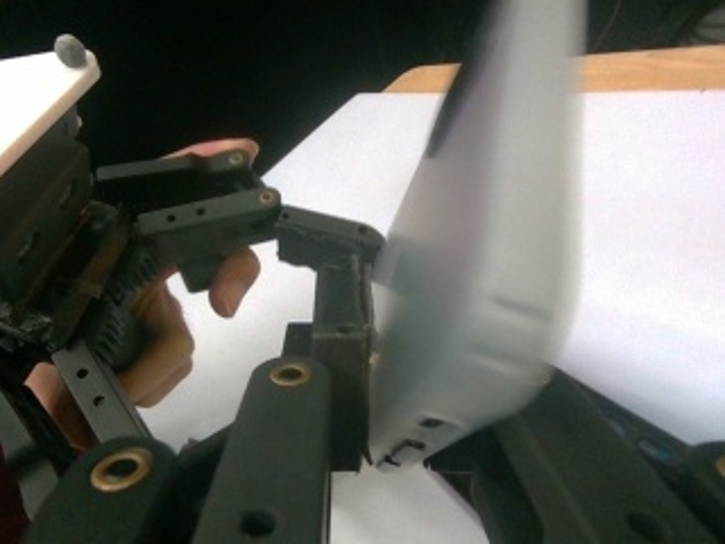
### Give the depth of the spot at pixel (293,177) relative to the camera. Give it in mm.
Its depth is about 558 mm.

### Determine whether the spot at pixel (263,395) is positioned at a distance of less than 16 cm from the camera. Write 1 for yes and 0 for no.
1

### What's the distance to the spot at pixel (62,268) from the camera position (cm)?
It's about 14.7 cm away.

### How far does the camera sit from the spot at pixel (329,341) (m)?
It's about 0.079 m away.

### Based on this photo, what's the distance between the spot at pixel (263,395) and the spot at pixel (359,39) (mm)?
Somewhere around 1441 mm.

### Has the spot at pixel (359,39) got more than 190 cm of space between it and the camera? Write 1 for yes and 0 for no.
0

